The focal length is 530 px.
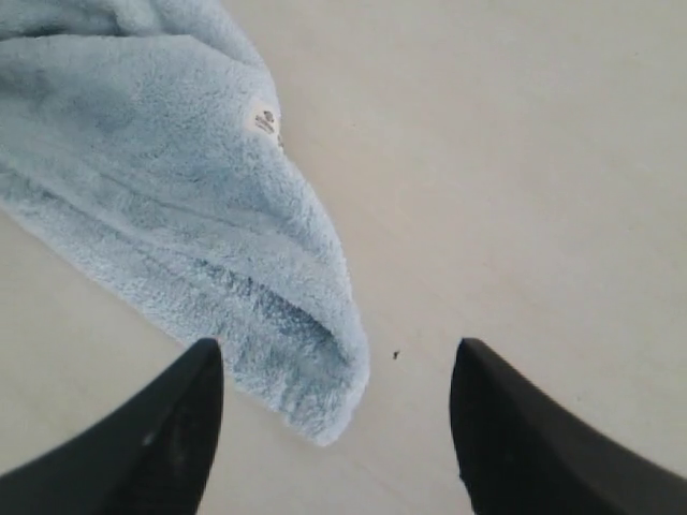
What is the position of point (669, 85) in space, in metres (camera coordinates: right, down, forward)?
(0.123, -0.057, 0.201)

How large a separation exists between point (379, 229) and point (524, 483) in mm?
126

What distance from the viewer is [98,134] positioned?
20.7cm

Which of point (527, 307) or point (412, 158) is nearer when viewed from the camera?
point (527, 307)

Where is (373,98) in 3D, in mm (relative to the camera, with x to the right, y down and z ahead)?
(13, -58, 221)

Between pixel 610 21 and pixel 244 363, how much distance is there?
197 millimetres

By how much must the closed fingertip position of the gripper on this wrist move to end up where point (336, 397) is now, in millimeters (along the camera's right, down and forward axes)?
(-1, 23, 60)

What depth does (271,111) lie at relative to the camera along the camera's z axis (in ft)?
0.651

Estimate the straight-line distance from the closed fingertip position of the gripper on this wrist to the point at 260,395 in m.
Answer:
0.074

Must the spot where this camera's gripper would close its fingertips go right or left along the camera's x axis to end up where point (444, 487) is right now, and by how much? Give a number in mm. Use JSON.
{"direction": "right", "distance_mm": 32}

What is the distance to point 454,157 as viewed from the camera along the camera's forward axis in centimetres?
20.5

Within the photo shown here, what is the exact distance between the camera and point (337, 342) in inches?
7.18

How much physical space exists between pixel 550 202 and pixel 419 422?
3.56 inches

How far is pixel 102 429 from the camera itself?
0.079 metres

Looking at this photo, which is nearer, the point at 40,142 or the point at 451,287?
the point at 451,287

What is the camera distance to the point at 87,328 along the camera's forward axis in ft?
0.667

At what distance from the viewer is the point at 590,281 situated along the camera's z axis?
180 mm

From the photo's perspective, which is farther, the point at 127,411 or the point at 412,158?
the point at 412,158

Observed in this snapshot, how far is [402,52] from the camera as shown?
8.95 inches

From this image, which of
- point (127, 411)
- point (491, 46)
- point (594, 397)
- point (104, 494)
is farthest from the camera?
point (491, 46)

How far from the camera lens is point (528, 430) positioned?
81 millimetres

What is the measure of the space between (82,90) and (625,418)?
22.1 centimetres

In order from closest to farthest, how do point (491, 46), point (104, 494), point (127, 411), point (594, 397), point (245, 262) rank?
point (104, 494)
point (127, 411)
point (594, 397)
point (245, 262)
point (491, 46)

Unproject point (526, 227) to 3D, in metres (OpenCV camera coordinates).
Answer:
(0.066, -0.003, 0.190)

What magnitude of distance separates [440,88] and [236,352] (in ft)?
0.432

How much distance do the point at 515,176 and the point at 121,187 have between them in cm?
15.0

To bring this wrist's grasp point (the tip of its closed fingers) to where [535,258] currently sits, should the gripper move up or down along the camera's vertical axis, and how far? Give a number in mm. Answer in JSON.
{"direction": "up", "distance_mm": 24}
